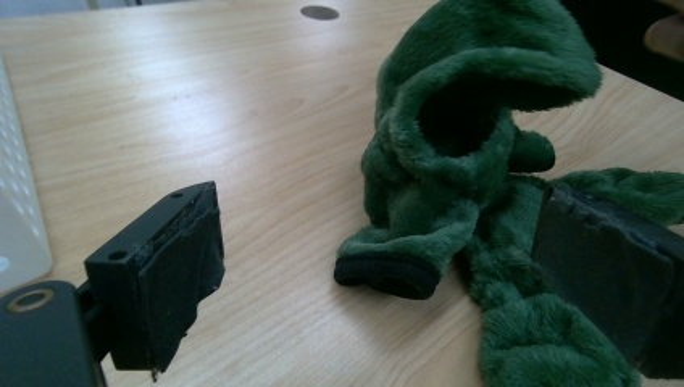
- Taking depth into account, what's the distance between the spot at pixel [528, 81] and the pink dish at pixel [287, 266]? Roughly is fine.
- I don't see a pink dish.
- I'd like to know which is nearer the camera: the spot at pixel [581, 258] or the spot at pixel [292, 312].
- The spot at pixel [581, 258] is the nearer one.
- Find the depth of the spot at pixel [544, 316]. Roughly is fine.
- It's about 163 mm away.
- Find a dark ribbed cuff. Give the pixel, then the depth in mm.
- [387, 274], 160 mm
